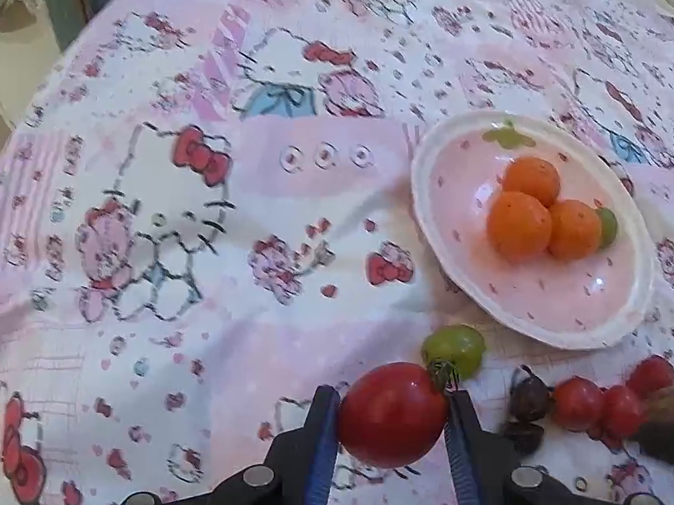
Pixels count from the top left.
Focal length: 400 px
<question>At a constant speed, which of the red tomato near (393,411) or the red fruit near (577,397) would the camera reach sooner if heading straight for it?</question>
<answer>the red tomato</answer>
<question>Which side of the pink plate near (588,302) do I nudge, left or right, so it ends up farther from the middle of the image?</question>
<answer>left</answer>
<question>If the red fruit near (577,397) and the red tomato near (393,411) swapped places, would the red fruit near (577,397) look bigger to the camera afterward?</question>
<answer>yes</answer>
